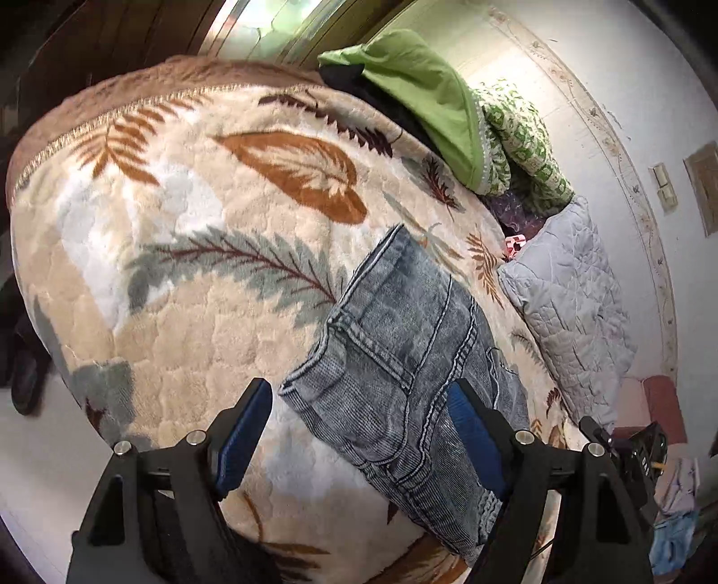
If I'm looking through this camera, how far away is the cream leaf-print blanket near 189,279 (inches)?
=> ~5.4 inches
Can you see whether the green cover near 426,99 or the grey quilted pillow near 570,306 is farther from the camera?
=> The grey quilted pillow
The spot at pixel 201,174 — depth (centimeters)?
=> ~15.7 centimeters
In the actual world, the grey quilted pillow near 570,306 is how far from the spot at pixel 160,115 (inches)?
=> ~28.9 inches
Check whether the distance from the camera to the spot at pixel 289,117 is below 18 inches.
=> Yes
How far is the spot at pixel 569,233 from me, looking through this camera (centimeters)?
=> ~50.0 centimeters
